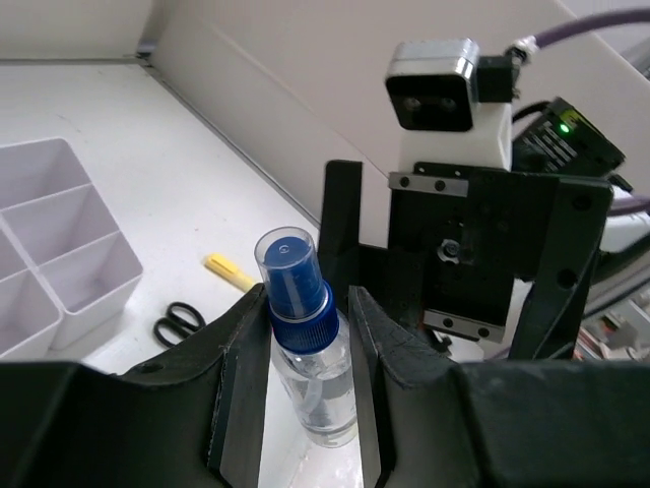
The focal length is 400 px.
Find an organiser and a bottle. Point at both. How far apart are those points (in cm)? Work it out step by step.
Organiser: pixel (71, 269), depth ~ 39.2 cm
Bottle: pixel (310, 345), depth ~ 12.6 cm
Gap in the image plane ~ 25.0 cm
Depth gap = 39.2 - 12.6 = 26.6 cm
Distance = sqrt(gap in the image plane**2 + depth gap**2) = sqrt(25.0**2 + 26.6**2) = 36.5 cm
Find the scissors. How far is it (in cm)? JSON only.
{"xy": [173, 322], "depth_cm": 48.4}
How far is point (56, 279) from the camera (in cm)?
37.7
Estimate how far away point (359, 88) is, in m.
0.760
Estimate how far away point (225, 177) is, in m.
0.748
